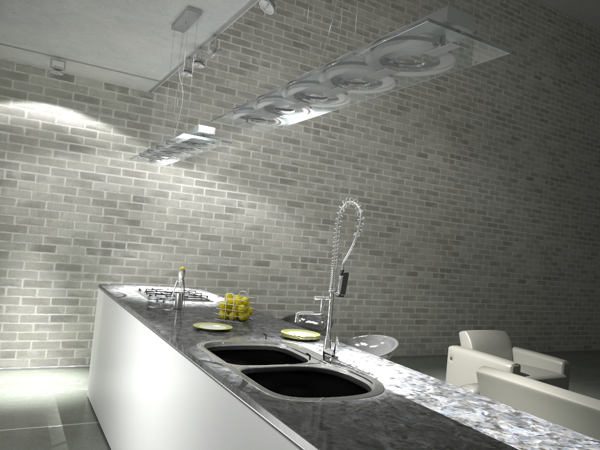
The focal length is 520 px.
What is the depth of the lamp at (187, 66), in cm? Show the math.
Opposite edges: (188, 58), (186, 77)
Physical size ≈ 16.4 cm
Size in the image = sqrt((188 - 186)^2 + (77 - 58)^2) = 19 px
Distance = focal length * physical size / size in the image = 520 * 16.4 / 19 = 448.8 cm
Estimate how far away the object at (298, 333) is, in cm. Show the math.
Opposite edges: (281, 332), (320, 334)
Physical size ≈ 21.5 cm
Size in the image = sqrt((320 - 281)^2 + (334 - 332)^2) = 39 px
Distance = focal length * physical size / size in the image = 520 * 21.5 / 39 = 286.7 cm
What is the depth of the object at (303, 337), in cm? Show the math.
Opposite edges: (282, 336), (320, 337)
Physical size ≈ 20.7 cm
Size in the image = sqrt((320 - 282)^2 + (337 - 336)^2) = 38 px
Distance = focal length * physical size / size in the image = 520 * 20.7 / 38 = 283.3 cm
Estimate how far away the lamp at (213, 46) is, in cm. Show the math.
Opposite edges: (214, 35), (214, 56)
Physical size ≈ 15.8 cm
Size in the image = 56 - 35 = 21 px
Distance = focal length * physical size / size in the image = 520 * 15.8 / 21 = 391.2 cm
